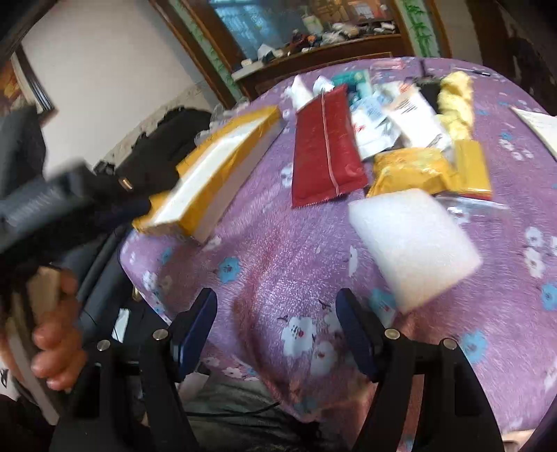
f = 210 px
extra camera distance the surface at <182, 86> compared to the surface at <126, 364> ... 54.2 in
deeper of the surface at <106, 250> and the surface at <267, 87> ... the surface at <267, 87>
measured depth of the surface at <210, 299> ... 3.9 in
